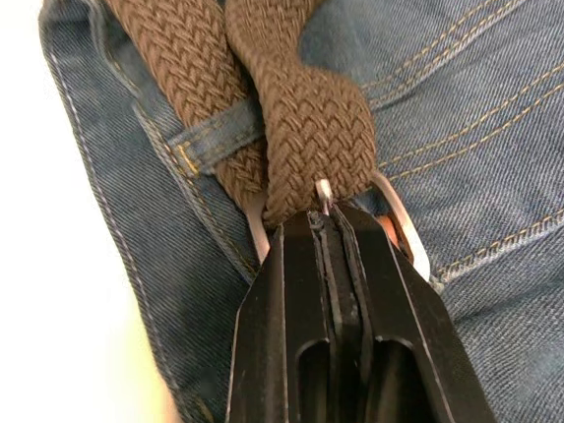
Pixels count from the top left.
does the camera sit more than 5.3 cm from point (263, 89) Yes.
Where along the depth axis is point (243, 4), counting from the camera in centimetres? Around 11.4 cm.
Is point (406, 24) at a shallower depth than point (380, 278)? No.
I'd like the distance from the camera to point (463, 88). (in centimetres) Around 13.3 cm.
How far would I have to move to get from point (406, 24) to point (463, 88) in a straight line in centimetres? Around 3.5 cm.
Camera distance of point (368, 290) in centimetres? Around 6.2 cm.
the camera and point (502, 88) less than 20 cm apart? Yes.
